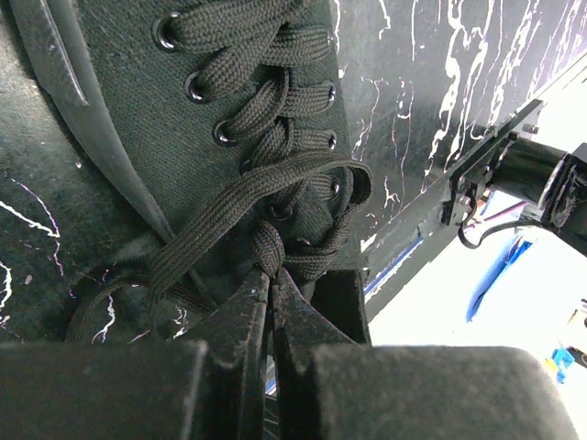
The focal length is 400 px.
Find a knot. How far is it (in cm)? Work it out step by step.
Location: (267, 242)
Edge pixels: (254, 253), (283, 244)
Size in the image = √((283 − 254)² + (253 − 244)²) = 30 px
Actual size ≈ 1.0 cm
Depth = focal length × actual size ÷ size in the image = 400 × 1.0 ÷ 30 = 13.3 cm
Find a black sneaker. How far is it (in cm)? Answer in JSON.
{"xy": [192, 84], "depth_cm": 10.6}
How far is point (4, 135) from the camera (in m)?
0.114
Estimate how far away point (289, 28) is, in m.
0.107
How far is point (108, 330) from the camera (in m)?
0.172
